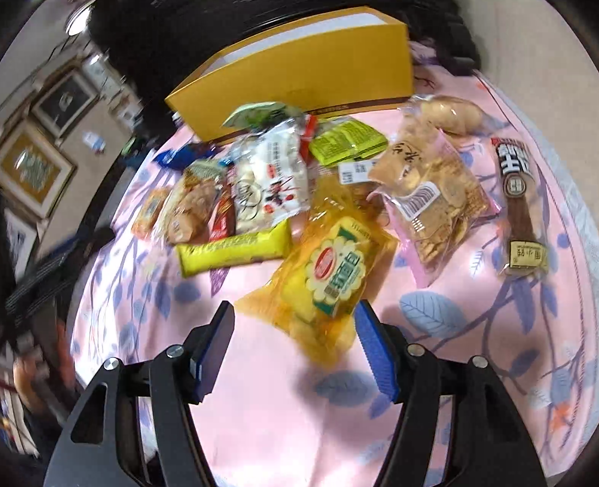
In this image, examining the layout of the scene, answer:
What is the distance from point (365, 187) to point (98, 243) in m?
0.224

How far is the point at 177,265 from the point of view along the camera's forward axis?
0.812 feet

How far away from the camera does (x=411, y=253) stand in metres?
0.143

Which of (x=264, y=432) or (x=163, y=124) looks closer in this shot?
(x=264, y=432)

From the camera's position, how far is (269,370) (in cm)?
15.9

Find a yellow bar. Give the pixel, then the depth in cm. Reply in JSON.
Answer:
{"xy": [234, 251], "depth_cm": 19.7}

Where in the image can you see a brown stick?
(519, 209)

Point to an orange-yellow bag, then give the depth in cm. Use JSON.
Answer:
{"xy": [329, 270], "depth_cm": 14.1}

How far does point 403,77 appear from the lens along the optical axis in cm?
20.7

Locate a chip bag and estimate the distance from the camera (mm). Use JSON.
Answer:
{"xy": [432, 198], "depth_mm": 130}

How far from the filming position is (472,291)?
134mm

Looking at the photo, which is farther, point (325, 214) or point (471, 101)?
point (471, 101)

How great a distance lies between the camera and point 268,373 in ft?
0.519

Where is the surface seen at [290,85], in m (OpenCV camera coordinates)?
(-0.010, -0.192, 0.238)

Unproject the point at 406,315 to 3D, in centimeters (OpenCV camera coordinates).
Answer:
(7.5, 5.0, 14.6)

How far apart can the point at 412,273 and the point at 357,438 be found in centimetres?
12.6

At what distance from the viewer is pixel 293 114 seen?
0.233 meters

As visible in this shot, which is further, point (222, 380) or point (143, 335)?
point (143, 335)

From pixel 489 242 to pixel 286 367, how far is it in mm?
187

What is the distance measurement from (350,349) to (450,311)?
7.7 cm

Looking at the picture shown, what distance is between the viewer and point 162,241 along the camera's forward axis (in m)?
0.257
